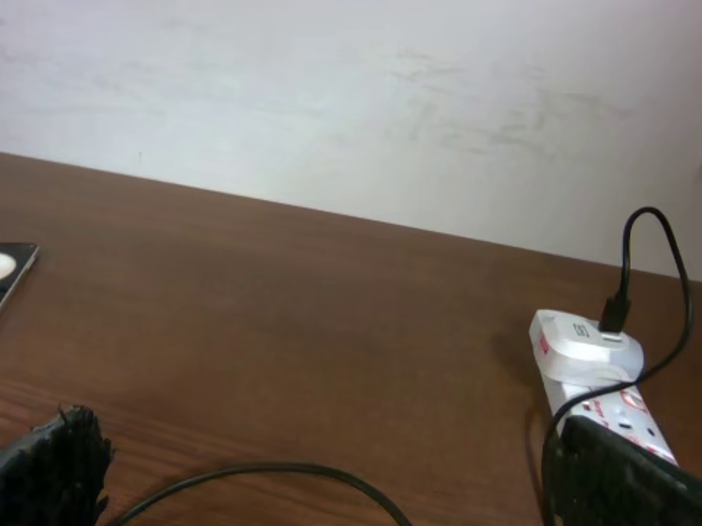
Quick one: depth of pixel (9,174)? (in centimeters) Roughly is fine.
59 centimeters
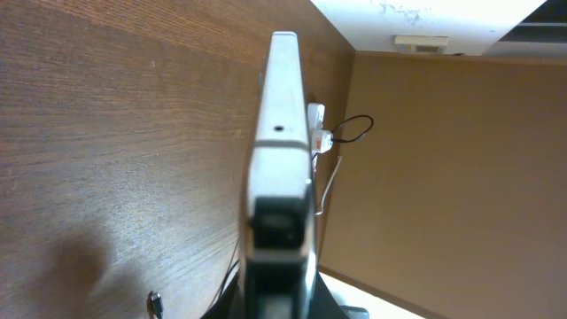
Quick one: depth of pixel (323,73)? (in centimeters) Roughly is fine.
71 centimeters
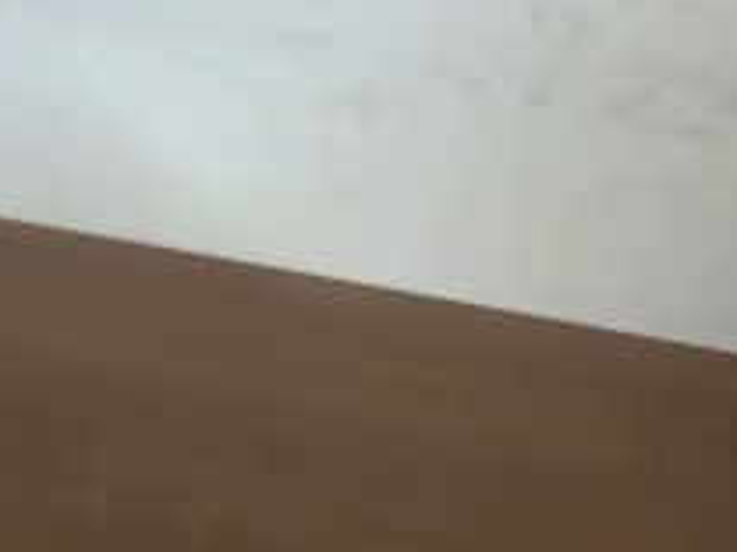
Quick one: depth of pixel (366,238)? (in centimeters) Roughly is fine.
63 centimeters
